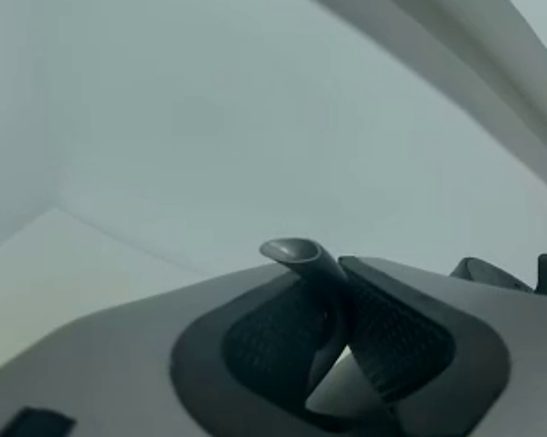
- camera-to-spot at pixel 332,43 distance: 40.5 centimetres.
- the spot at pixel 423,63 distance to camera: 43.5 centimetres.
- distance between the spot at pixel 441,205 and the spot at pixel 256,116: 48.8 centimetres.
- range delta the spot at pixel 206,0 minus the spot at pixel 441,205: -23.1 centimetres.
